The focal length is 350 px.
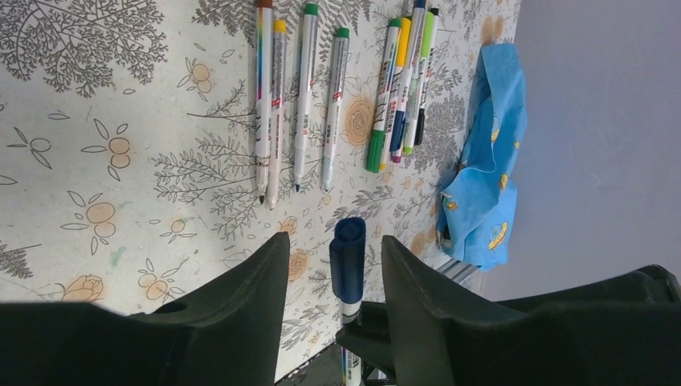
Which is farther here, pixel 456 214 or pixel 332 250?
pixel 456 214

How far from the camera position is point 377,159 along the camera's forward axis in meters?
0.332

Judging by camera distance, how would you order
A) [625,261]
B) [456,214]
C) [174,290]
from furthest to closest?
[625,261] → [456,214] → [174,290]

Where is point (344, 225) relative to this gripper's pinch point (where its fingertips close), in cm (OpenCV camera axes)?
(0.3, -0.8, -2.3)

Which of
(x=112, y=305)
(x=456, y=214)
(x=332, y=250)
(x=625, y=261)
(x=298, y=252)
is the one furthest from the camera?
(x=625, y=261)

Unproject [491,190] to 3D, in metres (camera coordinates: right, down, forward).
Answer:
(0.214, -0.009, 0.493)

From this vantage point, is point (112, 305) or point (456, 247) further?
point (456, 247)

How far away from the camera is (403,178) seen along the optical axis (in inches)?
15.70

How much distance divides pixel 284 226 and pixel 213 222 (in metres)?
0.063

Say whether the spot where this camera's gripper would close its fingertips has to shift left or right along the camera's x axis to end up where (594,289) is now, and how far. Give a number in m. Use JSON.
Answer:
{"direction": "right", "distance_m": 0.100}

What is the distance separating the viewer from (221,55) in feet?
0.680

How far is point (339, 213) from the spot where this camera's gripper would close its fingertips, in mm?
179

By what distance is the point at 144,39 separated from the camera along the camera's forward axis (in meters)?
0.176

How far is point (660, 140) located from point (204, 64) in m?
0.614

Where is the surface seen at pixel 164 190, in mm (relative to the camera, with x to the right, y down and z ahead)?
(-105, -3, 202)

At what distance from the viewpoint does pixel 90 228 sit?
0.586ft

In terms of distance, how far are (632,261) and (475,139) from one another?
33.5cm

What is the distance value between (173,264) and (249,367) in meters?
0.159

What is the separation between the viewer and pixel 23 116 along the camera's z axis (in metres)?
0.149

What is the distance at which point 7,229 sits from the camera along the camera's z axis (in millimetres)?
155

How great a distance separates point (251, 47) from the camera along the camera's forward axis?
220 millimetres

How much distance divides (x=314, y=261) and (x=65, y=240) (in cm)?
18.9

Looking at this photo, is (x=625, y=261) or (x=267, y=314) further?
(x=625, y=261)

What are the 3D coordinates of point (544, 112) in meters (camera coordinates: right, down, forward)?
(0.345, -0.142, 0.583)

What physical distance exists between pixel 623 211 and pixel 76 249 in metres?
0.687

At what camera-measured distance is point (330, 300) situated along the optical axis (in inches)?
13.86

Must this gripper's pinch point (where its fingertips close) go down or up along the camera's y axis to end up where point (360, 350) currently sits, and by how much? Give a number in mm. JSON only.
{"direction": "down", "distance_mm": 52}
